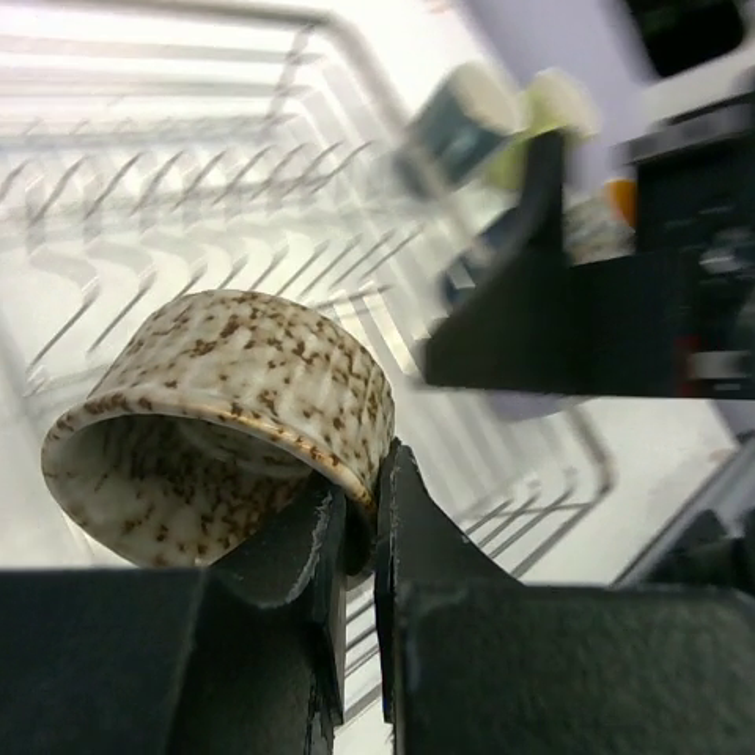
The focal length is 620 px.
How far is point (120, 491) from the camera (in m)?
0.152
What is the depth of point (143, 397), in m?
0.110
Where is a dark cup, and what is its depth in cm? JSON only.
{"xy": [472, 114], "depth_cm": 51.5}
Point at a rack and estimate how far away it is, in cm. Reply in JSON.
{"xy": [112, 158], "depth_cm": 43.5}
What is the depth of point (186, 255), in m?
0.436
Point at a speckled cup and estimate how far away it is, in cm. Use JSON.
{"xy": [238, 392], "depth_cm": 11.0}
